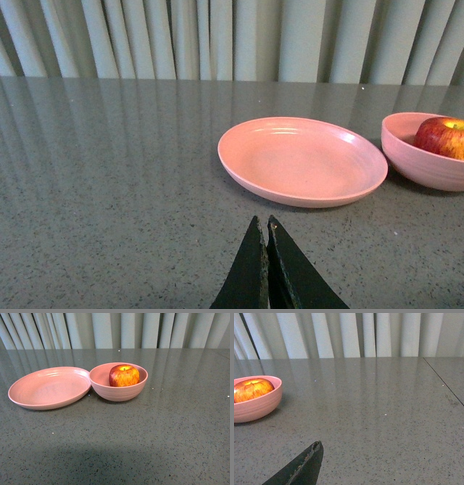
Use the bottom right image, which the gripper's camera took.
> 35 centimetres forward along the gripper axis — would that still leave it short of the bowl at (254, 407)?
No.
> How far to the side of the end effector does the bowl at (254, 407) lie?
Just about 8.6 inches left.
